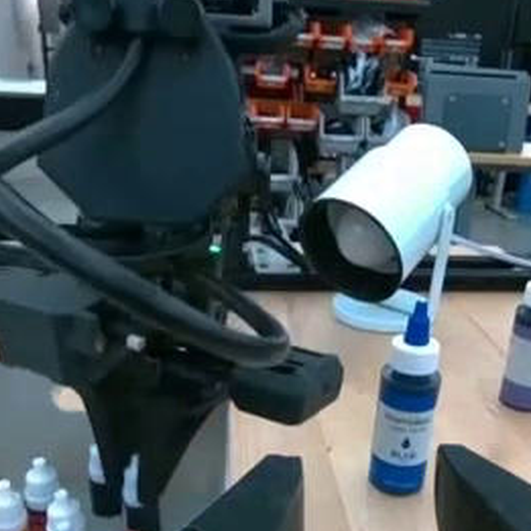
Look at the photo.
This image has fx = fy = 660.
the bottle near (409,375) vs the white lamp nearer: The bottle
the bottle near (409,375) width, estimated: 1.3 inches
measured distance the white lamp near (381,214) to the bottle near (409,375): 7.8 inches
